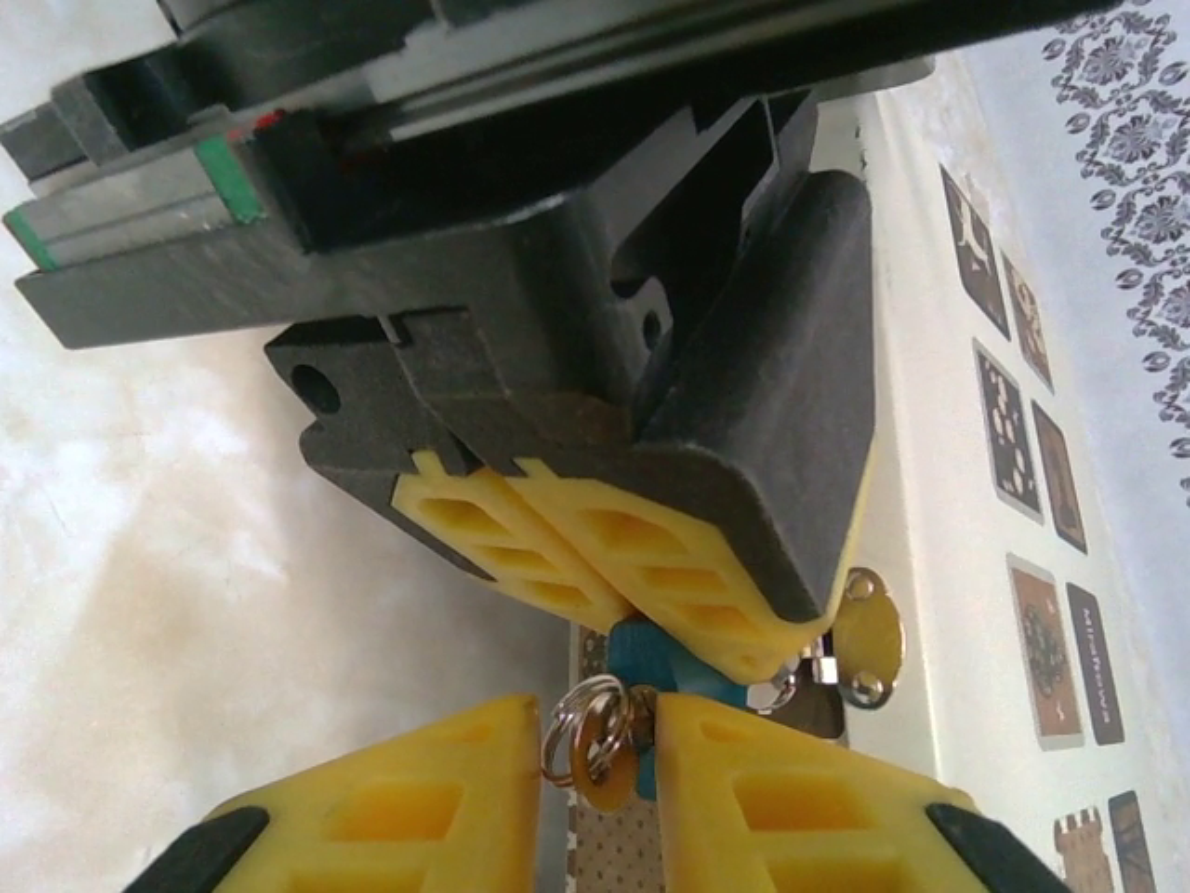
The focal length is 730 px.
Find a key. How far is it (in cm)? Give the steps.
Location: (605, 780)
Edges: (576, 793), (621, 681)
Size in pixels = √((621 - 576)² + (793 - 681)²) = 121 px
Actual size ≈ 1.5 cm
Distance = focal length · actual size / size in pixels = 730 · 1.5 / 121 = 9.0 cm
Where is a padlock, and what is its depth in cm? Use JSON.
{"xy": [646, 657], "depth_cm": 9.8}
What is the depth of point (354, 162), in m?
0.055
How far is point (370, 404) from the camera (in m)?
0.071
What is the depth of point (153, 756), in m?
0.141
